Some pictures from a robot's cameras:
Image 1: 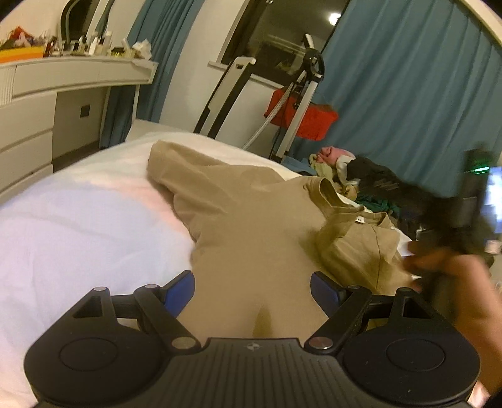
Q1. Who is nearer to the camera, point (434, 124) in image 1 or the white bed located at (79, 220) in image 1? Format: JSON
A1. {"answer": "white bed located at (79, 220) in image 1"}

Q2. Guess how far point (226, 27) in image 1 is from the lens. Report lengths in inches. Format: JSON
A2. {"answer_in": 54.2}

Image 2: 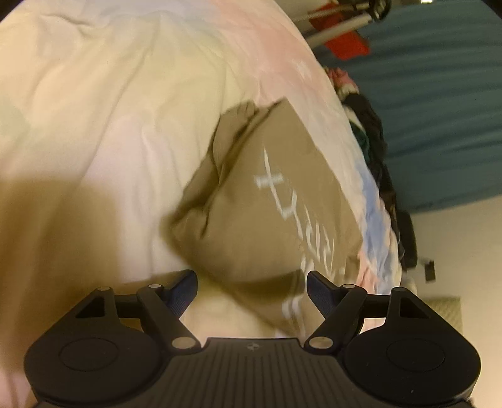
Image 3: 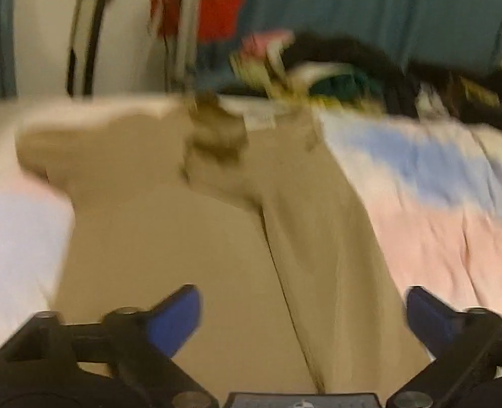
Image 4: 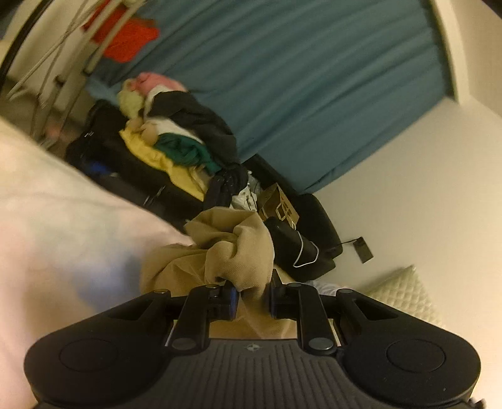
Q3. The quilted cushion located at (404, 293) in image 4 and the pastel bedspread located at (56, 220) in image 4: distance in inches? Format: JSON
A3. {"answer_in": 64.1}

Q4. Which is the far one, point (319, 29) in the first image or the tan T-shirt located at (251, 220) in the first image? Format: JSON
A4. {"answer": "point (319, 29) in the first image"}

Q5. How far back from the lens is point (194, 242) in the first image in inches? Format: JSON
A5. {"answer_in": 9.4}

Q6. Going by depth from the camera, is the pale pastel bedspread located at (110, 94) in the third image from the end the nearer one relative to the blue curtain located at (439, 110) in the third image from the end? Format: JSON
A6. {"answer": true}

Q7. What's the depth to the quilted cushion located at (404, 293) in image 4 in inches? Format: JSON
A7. {"answer_in": 47.3}

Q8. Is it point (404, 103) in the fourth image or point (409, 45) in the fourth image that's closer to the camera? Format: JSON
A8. {"answer": "point (409, 45) in the fourth image"}

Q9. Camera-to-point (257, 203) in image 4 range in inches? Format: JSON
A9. {"answer_in": 53.9}

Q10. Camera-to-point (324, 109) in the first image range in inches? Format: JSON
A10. {"answer_in": 42.6}

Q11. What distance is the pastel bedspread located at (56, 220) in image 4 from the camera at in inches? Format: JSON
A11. {"answer_in": 10.3}

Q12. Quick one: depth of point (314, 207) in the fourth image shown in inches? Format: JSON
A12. {"answer_in": 70.1}

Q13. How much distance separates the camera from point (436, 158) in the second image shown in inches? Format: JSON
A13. {"answer_in": 58.2}

